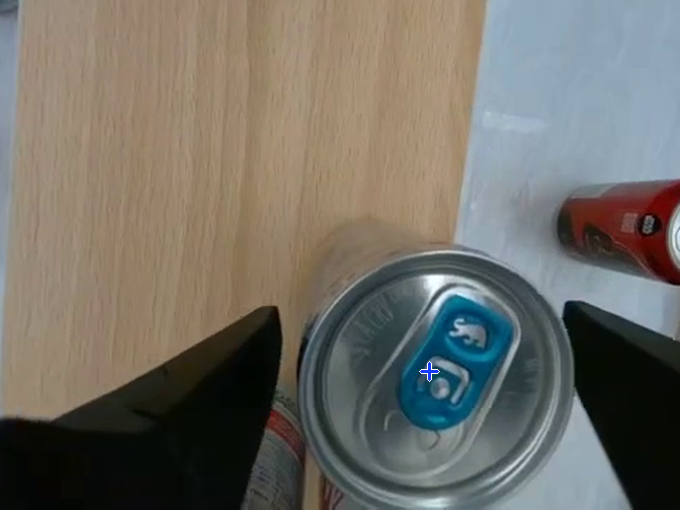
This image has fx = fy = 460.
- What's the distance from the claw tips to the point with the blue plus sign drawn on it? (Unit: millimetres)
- It's 25 millimetres.
